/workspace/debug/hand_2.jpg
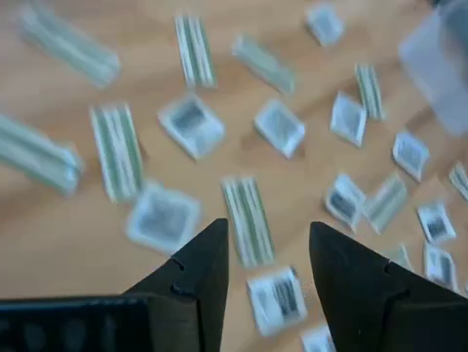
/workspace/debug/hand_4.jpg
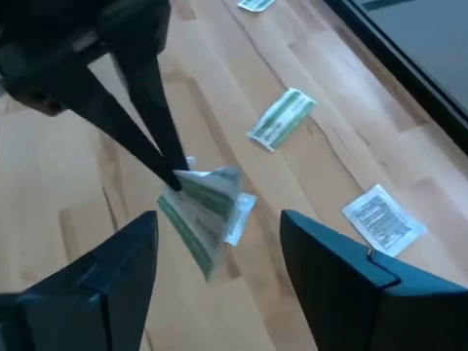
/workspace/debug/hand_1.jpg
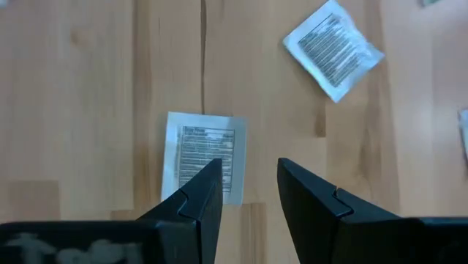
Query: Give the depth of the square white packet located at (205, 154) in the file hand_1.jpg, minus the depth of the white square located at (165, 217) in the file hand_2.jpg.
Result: -11.5 cm.
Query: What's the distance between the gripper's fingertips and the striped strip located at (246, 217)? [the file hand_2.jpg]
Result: 18.5 cm.
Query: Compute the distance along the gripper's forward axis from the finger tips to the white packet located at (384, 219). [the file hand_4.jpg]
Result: 16.2 cm.
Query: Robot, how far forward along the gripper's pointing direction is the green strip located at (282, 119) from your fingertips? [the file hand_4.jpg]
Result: 24.4 cm.
